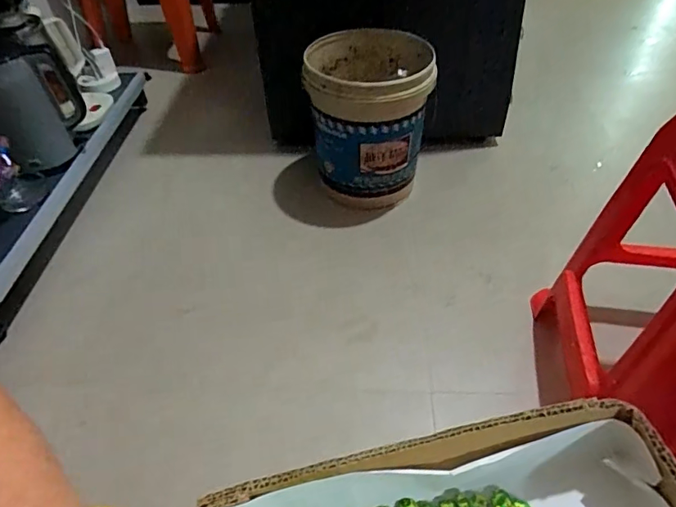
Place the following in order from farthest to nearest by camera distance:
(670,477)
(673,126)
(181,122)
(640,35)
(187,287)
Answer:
(640,35) > (181,122) > (187,287) > (673,126) > (670,477)

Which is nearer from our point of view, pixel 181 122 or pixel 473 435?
pixel 473 435

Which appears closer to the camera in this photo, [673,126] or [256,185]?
[673,126]

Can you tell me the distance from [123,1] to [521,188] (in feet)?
5.020

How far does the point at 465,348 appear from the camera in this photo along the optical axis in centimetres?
86.0

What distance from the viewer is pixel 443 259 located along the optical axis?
1.006 metres

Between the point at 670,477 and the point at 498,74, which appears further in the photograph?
the point at 498,74

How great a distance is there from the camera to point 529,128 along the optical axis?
4.412 feet

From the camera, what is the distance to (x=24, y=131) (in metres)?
0.969

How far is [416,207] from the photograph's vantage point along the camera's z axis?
3.635 ft

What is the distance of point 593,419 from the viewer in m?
0.287

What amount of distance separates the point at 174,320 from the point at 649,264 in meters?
0.896

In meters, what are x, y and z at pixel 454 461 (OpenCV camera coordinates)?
(0.073, 0.130, 0.298)

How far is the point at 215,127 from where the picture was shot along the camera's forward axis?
1.356 m

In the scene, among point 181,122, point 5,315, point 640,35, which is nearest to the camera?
point 5,315

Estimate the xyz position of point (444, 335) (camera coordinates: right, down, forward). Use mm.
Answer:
(197, 152, 881)

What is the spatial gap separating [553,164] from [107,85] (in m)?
1.170

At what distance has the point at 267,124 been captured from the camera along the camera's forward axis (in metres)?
1.337

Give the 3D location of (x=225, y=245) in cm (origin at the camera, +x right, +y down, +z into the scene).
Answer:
(-26.8, -1.8, 113.3)

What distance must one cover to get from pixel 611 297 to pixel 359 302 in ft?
1.565

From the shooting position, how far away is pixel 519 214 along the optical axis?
1088 mm

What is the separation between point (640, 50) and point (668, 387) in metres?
1.554

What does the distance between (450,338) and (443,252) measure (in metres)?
0.215
